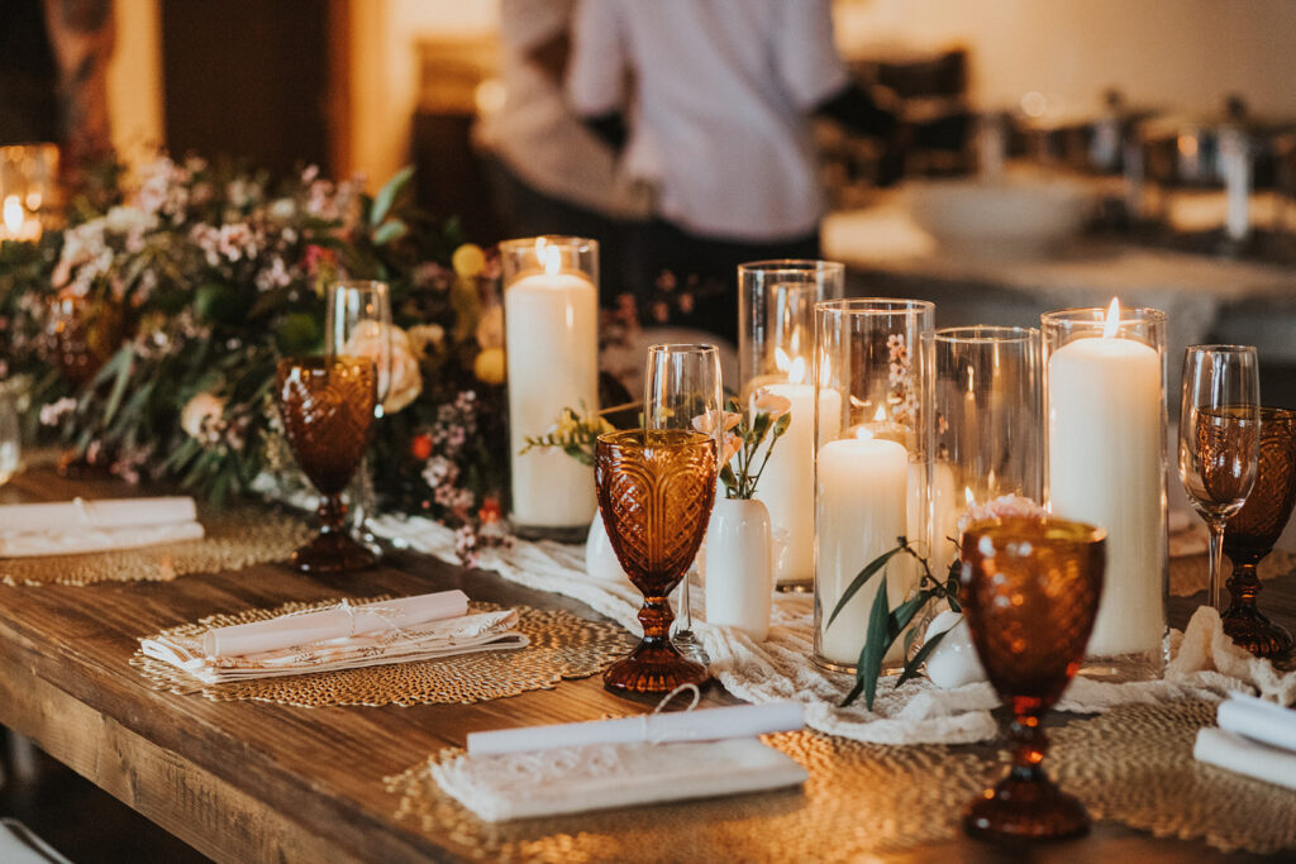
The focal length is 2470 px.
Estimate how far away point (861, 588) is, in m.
1.640
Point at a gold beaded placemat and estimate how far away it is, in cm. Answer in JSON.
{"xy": [415, 678], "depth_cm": 165.9}
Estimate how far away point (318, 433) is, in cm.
192.9
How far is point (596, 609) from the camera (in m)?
1.820
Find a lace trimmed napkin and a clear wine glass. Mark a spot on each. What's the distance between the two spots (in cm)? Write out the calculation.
Lace trimmed napkin: at (338, 638), depth ≈ 170.7 cm
Clear wine glass: at (679, 409), depth ≈ 164.9 cm
Difference in the image plane ≈ 28.3 cm
Depth difference = 170.7 - 164.9 = 5.8 cm
Distance = sqrt(difference in the image plane^2 + depth difference^2) = sqrt(28.3^2 + 5.8^2) = 28.9 cm
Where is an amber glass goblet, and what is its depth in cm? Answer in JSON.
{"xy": [1030, 655], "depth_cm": 137.9}
